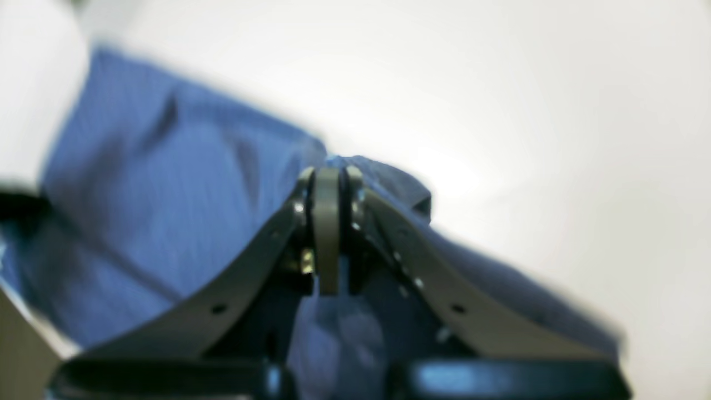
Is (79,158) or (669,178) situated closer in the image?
(669,178)

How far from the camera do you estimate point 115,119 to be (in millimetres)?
344

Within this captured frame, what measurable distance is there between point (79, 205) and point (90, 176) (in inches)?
1.33

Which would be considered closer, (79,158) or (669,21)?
(669,21)

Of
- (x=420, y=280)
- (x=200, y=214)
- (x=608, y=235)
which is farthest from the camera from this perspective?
(x=200, y=214)

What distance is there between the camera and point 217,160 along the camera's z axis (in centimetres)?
30.6

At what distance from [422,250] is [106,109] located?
427 mm

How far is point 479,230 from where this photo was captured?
0.771 feet

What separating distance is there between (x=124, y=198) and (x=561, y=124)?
420 millimetres

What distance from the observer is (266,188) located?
0.286m

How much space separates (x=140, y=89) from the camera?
1.118ft

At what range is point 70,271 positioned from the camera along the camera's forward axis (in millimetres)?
319

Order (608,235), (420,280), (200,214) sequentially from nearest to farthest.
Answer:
(420,280)
(608,235)
(200,214)

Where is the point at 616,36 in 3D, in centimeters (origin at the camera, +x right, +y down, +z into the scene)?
(21.4, -13.5, 24.6)

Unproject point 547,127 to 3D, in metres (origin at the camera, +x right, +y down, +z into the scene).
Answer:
(0.153, -0.058, 0.241)

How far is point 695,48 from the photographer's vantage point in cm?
23.1

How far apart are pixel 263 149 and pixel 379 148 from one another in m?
0.115

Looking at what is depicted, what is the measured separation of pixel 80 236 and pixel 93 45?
25.4 centimetres

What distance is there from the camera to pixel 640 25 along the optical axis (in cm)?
24.4

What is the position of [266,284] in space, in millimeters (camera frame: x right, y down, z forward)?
(-20, 19, 68)

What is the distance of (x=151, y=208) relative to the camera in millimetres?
311

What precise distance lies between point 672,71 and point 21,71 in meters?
0.748

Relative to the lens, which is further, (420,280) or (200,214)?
(200,214)
